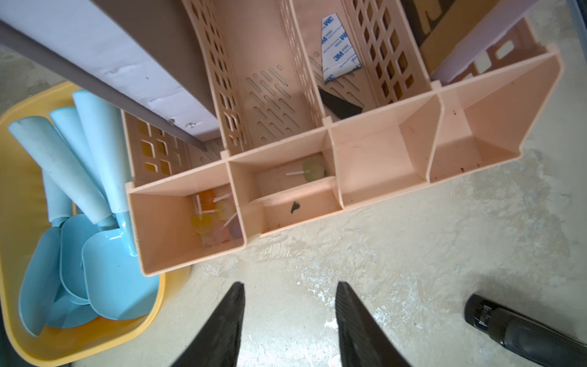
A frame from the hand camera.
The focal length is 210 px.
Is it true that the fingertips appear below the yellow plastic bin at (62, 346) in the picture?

No.

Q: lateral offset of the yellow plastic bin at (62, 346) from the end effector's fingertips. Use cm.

Something like 22.1 centimetres to the left.

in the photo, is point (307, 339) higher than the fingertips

No.

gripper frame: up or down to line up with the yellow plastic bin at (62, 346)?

It's down.

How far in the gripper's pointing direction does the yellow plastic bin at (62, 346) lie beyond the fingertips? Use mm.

47 millimetres more.

